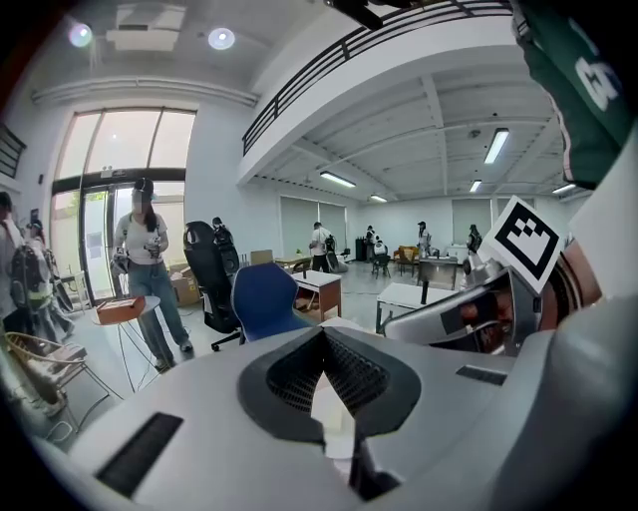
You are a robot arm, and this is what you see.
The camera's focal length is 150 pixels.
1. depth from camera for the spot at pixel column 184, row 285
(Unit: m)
1.912
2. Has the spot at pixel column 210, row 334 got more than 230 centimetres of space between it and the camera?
no
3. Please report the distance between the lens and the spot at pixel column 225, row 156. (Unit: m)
2.749
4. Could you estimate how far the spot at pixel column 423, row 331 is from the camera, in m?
0.117
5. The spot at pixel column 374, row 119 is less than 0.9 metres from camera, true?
no
